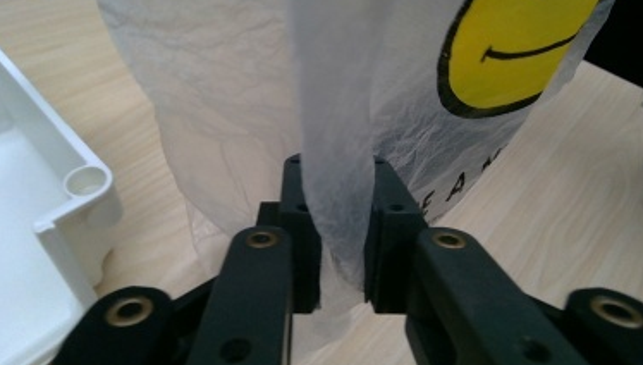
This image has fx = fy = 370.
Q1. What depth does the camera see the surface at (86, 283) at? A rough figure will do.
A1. The surface at (86, 283) sits about 157 millimeters away.

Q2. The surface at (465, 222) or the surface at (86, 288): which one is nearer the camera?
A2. The surface at (86, 288), I think.

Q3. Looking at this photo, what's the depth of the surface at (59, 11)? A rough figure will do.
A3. The depth is 360 millimeters.

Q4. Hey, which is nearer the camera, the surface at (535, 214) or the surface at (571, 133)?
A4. The surface at (535, 214) is in front.

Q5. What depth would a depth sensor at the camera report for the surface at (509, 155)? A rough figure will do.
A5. The depth is 327 millimeters.

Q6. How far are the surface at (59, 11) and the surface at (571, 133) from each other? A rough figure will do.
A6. Just about 513 millimeters.

